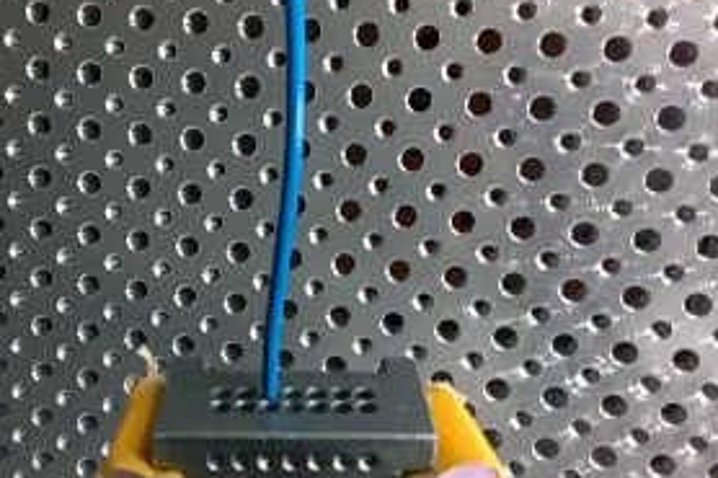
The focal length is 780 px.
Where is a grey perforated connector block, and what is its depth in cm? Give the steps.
Location: (344, 435)
Endpoints: (158, 423), (432, 423)
Apparent span = 432 - 158 = 274 px
True span ≈ 3.9 cm
Depth = focal length × true span / apparent span = 780 × 3.9 / 274 = 11.1 cm
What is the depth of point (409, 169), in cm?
27.6
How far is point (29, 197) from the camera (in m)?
0.30
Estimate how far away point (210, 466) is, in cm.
11.2
